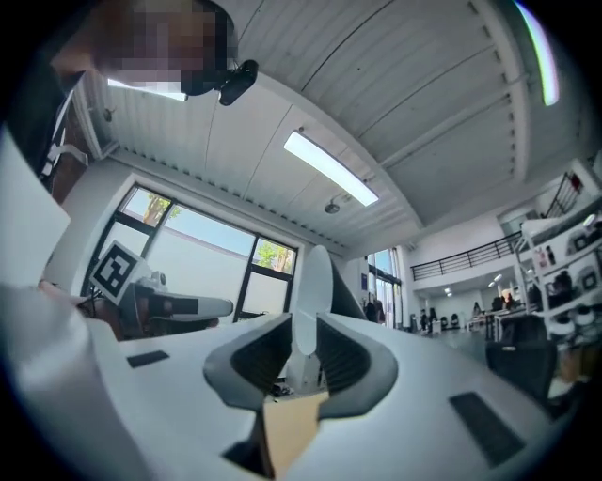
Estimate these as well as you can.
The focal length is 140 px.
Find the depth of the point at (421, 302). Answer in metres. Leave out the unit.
4.949
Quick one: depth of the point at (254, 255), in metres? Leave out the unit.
2.529
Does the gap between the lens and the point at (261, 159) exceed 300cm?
no
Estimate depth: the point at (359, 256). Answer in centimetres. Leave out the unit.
302.7
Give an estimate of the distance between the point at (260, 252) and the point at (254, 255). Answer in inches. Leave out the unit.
4.9
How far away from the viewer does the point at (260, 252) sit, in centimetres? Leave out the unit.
260.7
